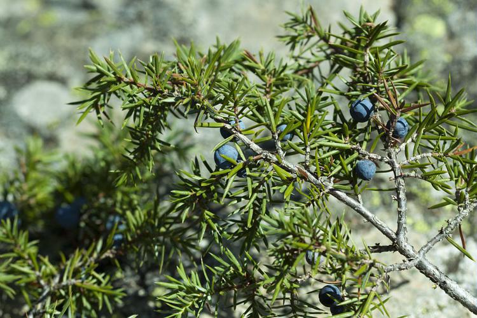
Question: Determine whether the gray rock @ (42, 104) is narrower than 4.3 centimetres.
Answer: yes

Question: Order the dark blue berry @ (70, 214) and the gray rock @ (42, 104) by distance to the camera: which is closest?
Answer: the dark blue berry

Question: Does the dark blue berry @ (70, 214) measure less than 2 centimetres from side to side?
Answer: yes

